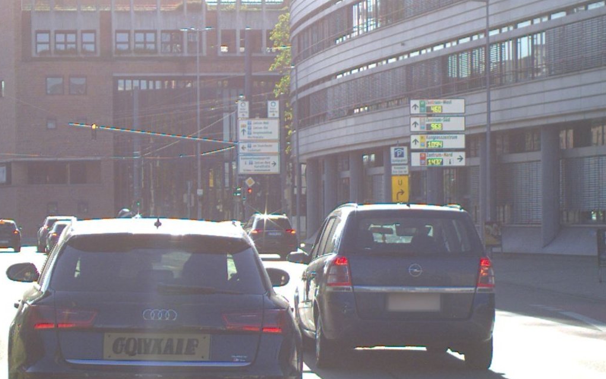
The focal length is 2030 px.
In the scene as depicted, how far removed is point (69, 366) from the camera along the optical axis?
1152cm

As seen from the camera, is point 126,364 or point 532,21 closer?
point 126,364

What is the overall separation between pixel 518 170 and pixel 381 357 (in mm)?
52793

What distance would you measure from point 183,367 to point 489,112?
181 ft

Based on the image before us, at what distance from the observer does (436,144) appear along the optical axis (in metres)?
66.3

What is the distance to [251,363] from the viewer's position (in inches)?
455

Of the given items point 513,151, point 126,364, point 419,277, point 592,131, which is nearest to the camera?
point 126,364

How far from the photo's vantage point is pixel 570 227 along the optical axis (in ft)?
217

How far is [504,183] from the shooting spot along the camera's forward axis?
237ft

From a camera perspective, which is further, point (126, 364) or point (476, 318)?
point (476, 318)

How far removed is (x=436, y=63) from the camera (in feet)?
256

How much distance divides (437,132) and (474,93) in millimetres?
8005

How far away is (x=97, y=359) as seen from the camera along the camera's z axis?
11.5 metres

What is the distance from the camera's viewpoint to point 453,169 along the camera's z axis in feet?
218

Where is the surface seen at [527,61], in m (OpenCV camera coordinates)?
(7.54, -4.26, 68.50)

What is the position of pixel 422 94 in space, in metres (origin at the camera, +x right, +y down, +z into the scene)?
(4.65, -3.67, 79.60)

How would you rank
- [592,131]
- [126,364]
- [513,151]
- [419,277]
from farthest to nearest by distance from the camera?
1. [513,151]
2. [592,131]
3. [419,277]
4. [126,364]

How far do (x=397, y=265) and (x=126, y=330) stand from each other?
7.59 metres

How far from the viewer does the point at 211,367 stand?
1161cm

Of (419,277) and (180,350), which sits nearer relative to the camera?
(180,350)

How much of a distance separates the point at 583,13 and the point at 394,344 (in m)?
45.7

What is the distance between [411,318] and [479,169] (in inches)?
1875

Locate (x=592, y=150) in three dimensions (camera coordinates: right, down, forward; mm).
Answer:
(9264, -1240, 65369)
